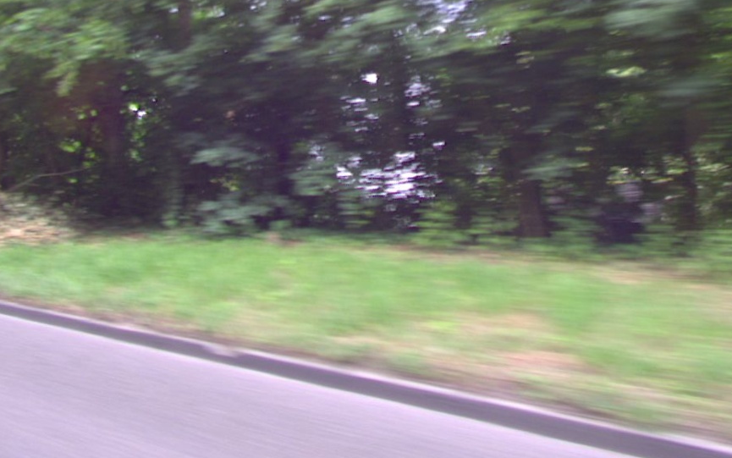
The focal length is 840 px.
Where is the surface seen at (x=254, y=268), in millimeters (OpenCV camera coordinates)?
(-1100, 368, 8317)

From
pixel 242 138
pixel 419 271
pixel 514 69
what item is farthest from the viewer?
pixel 242 138

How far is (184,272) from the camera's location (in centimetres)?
821

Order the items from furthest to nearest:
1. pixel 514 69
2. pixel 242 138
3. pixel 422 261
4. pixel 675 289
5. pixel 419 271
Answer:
pixel 242 138 → pixel 422 261 → pixel 514 69 → pixel 419 271 → pixel 675 289

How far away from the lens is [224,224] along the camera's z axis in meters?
13.1

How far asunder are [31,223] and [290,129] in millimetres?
3901

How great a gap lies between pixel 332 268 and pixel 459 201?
3.72 m

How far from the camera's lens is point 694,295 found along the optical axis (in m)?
6.51

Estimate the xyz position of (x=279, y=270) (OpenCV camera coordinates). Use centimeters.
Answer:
(-79, 36, 779)

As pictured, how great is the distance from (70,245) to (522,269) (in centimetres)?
641

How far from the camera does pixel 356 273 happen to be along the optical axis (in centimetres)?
783

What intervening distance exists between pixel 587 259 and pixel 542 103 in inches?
125

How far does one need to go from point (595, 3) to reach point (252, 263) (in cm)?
413

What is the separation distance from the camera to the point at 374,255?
8612mm

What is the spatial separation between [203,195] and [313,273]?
527cm

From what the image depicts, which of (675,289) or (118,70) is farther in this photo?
(118,70)

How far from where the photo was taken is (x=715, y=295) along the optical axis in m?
6.34

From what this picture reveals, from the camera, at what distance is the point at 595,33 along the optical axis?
7791 millimetres

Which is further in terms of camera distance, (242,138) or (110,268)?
(242,138)

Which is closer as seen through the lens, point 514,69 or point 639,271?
point 639,271

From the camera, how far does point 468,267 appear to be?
7.66 metres

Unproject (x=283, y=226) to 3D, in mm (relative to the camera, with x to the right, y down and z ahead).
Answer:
(-1239, -46, 12580)

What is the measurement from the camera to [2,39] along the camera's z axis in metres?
10.8
